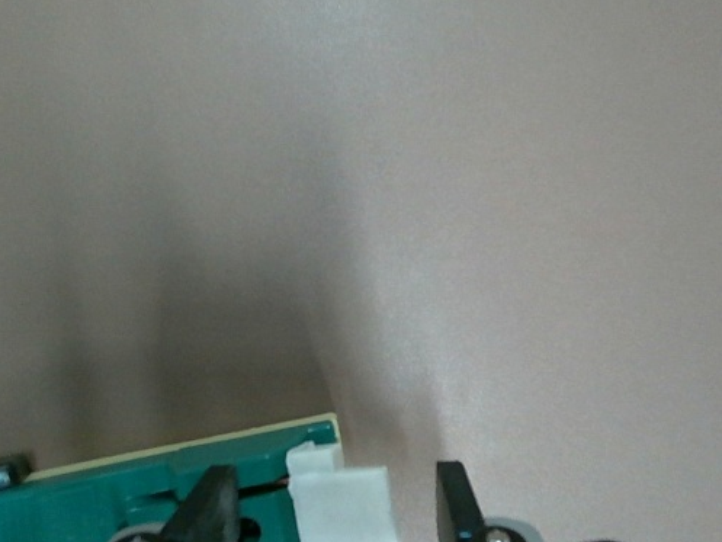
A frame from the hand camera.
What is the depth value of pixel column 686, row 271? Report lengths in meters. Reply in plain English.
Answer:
Close to 0.223m.
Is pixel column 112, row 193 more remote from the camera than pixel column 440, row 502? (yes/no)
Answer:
Yes.
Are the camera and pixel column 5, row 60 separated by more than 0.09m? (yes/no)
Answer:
Yes.
